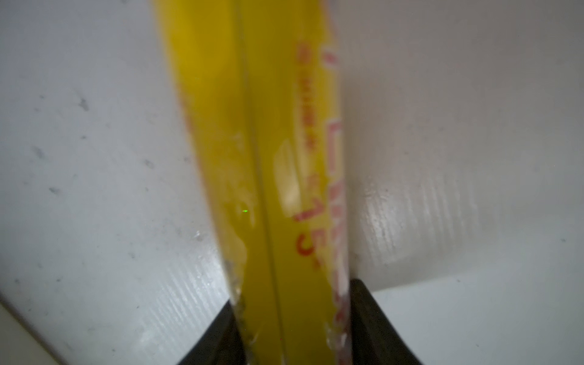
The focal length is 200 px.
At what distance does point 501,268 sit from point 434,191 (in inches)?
1.98

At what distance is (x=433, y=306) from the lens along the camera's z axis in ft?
0.325

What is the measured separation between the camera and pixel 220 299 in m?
0.101

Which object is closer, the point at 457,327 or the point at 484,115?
the point at 484,115

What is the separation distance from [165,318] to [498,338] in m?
0.171

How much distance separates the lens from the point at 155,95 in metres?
0.072

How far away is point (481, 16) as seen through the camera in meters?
0.064

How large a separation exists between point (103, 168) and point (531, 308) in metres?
0.199

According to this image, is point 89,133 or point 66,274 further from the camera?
point 66,274

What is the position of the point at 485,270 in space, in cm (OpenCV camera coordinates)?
(8.6, 3.8, 9.2)

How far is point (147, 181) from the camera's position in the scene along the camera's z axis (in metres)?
0.082

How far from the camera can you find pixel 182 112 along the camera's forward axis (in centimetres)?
7.0

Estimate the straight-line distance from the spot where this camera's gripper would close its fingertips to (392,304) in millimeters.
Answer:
44

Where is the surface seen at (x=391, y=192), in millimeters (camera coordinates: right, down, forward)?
(39, 4, 82)

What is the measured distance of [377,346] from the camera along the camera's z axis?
0.202ft

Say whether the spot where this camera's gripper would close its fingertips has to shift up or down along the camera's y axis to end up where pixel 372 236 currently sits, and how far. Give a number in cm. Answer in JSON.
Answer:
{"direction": "up", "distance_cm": 2.8}

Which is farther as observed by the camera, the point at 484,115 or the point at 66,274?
the point at 66,274

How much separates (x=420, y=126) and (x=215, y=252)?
0.096 meters

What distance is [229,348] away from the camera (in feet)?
0.211

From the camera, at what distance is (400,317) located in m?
0.102

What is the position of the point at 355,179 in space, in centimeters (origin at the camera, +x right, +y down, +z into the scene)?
(2.4, 0.0, 8.1)

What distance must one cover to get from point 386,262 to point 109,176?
0.397 ft

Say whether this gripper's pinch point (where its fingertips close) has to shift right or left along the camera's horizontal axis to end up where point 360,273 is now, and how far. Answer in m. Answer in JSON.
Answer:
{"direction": "right", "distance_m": 0.026}

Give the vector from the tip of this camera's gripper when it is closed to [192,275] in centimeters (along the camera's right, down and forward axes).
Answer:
(-5.3, -0.9, 0.2)
